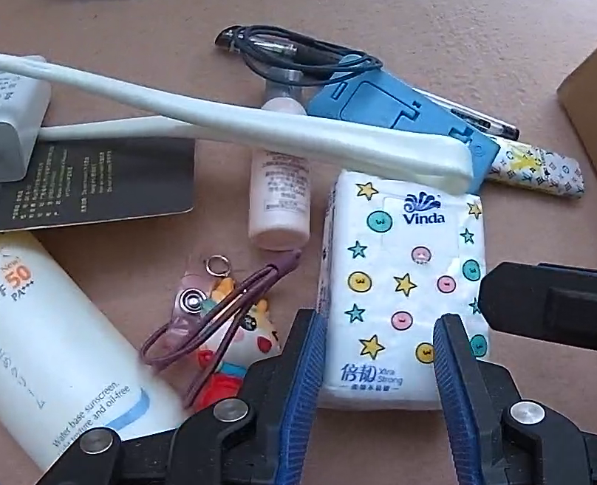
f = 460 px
the spot at pixel 277,88 distance to camera: 16.8 centimeters
real distance the spot at pixel 203,187 to the spot at pixel 120,397: 8.1 centimeters
farther of the spot at pixel 216,353 and the spot at pixel 447,371: The spot at pixel 216,353
